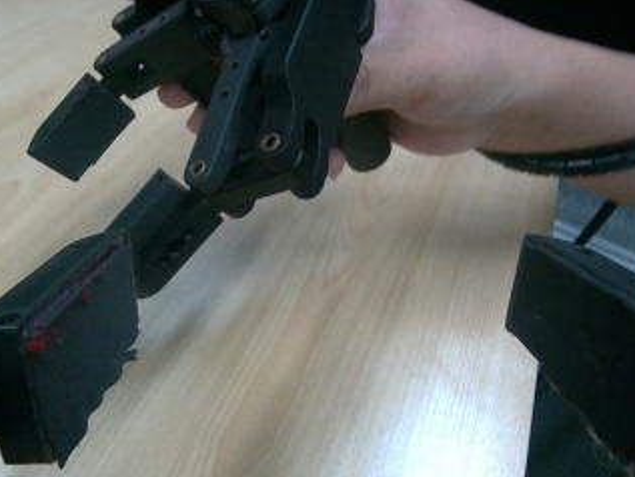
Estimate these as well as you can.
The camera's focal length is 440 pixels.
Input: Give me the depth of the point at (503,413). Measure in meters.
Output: 0.234 m
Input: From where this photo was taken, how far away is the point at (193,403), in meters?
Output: 0.211 m
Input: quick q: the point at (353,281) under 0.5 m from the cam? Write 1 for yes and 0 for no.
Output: 1
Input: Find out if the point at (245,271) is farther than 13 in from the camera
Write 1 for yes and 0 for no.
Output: 0
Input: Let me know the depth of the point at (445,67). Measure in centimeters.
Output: 15.8 cm
